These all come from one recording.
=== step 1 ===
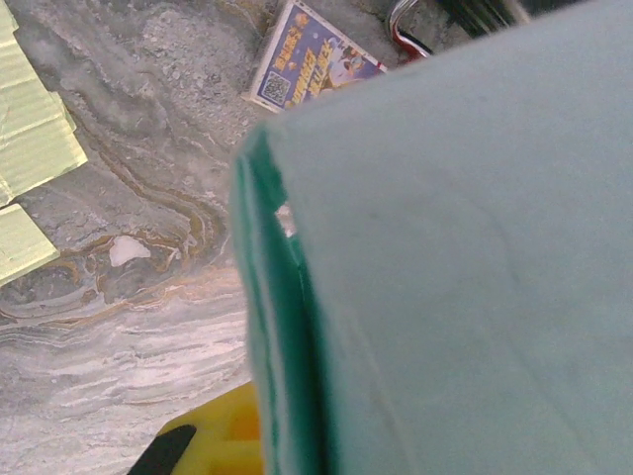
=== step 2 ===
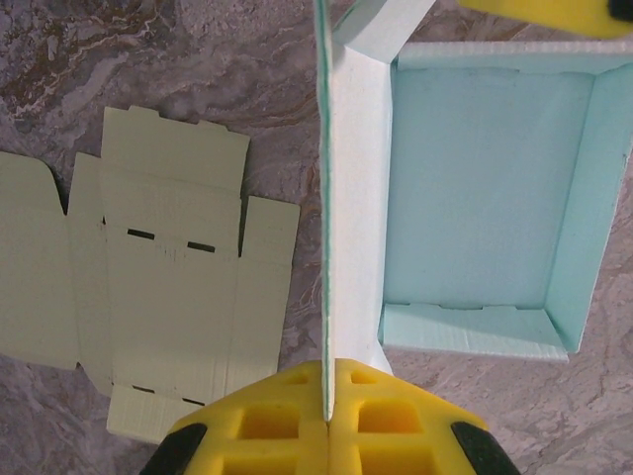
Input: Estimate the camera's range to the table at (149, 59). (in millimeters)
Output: roughly 243 mm
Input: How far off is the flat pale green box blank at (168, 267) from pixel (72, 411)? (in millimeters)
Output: roughly 237 mm
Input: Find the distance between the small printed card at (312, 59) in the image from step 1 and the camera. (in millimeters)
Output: roughly 223 mm
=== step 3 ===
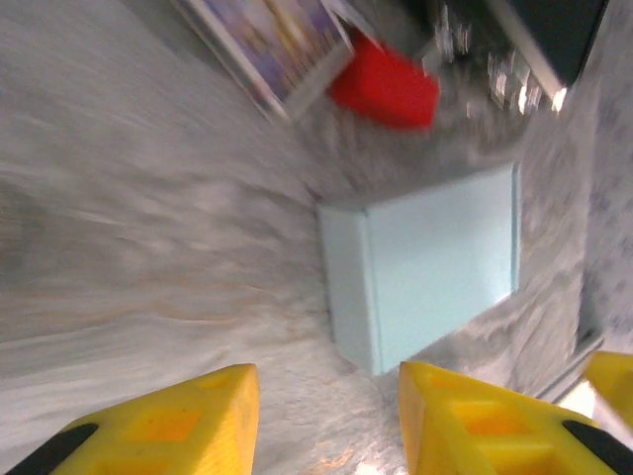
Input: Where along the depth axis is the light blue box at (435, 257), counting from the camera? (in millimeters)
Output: roughly 241 mm
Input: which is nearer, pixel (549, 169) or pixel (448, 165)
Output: pixel (448, 165)
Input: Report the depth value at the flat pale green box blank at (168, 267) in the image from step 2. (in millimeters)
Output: roughly 280 mm
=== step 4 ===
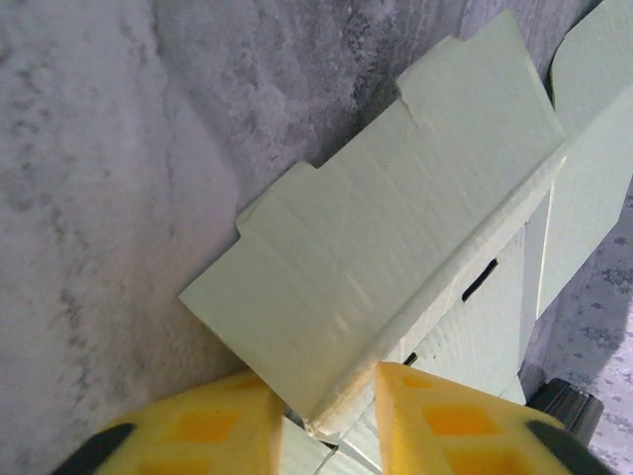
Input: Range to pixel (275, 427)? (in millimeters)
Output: roughly 82 mm
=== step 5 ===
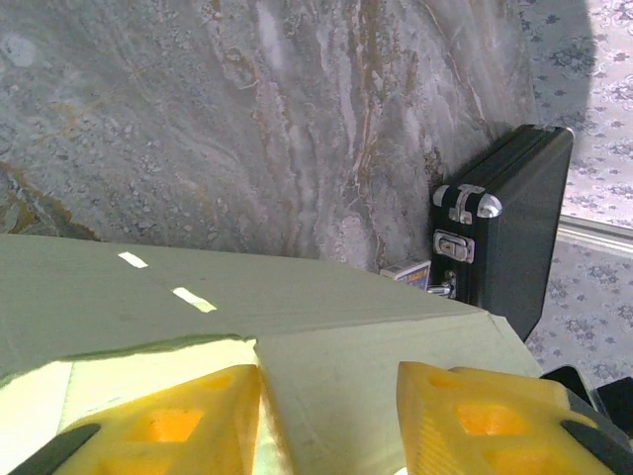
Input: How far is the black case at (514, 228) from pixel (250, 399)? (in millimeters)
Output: roughly 360 mm
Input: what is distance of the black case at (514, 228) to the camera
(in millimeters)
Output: roughly 377 mm
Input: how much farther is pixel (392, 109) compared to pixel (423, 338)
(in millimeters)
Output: roughly 162 mm
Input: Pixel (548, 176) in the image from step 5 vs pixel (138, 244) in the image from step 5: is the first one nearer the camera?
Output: no
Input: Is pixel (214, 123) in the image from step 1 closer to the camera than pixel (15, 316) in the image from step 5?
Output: no
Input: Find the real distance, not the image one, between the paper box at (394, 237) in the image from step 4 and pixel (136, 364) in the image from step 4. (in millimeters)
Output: roughly 57 mm
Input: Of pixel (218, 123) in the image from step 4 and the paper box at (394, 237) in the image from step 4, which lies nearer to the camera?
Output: pixel (218, 123) in the image from step 4
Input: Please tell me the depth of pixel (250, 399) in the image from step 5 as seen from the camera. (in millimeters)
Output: roughly 83 mm
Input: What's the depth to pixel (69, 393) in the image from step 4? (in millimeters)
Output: roughly 61 mm
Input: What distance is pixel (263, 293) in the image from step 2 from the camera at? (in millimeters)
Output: roughly 278 mm
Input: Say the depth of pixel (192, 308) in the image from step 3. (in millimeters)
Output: roughly 201 mm
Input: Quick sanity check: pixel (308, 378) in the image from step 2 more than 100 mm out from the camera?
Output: no
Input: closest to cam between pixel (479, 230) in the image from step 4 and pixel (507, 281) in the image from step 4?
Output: pixel (479, 230) in the image from step 4
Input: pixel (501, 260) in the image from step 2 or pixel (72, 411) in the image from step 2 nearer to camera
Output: pixel (501, 260) in the image from step 2
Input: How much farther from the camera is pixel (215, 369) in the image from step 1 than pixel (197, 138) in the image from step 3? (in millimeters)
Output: 96 mm
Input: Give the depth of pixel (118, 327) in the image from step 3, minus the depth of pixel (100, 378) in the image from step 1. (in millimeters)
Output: -59 mm
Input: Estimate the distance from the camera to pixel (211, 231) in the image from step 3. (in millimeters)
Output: roughly 200 mm
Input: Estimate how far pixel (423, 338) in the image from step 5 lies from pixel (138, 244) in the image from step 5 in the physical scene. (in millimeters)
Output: roughly 141 mm
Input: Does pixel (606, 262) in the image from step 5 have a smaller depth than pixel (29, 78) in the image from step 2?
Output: no
